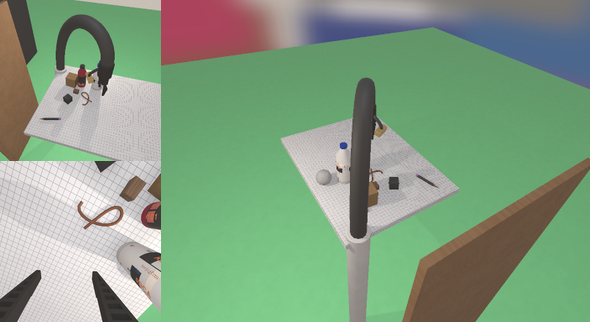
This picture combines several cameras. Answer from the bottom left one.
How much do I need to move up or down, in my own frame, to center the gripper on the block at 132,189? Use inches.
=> 4 up
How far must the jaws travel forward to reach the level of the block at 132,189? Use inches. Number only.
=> 4
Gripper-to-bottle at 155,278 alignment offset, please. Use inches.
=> 4 to the right, 0 down
